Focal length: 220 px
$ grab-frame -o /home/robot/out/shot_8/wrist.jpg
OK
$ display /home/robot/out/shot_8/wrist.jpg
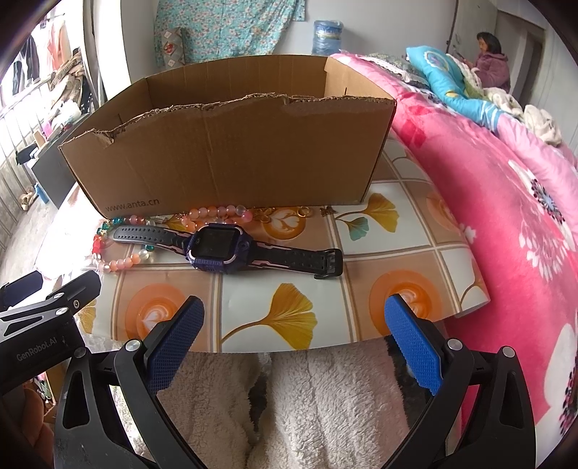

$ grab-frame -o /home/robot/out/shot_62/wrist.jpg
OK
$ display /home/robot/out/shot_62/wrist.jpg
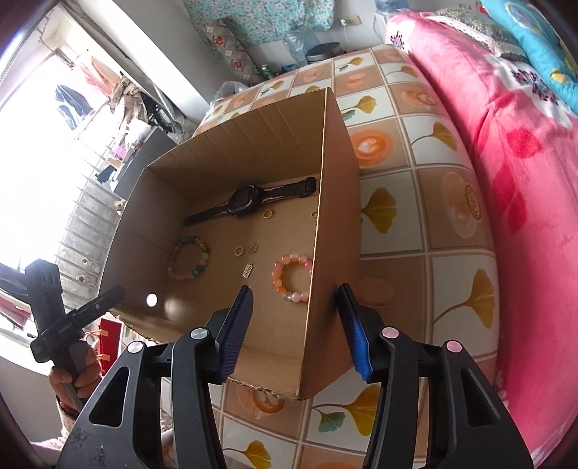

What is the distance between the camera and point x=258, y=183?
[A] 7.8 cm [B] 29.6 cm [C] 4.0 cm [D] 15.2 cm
[B]

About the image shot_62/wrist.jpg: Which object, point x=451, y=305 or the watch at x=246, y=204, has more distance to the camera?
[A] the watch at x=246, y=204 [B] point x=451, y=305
[A]

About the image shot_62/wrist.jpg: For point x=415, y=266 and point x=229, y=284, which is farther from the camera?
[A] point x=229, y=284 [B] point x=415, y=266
[A]

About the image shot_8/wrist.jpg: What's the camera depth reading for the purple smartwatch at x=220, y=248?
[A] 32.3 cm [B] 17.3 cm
[B]

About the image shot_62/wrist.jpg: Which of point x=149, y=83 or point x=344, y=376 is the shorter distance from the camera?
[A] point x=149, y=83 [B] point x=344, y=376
[B]

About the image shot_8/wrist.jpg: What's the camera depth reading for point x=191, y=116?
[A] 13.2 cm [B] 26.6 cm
[A]

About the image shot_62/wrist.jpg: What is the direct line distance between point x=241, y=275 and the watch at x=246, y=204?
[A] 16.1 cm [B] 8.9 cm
[B]

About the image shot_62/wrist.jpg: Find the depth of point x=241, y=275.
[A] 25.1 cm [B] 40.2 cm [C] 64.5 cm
[A]

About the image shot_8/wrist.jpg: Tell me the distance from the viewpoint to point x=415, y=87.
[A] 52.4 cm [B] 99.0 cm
[A]

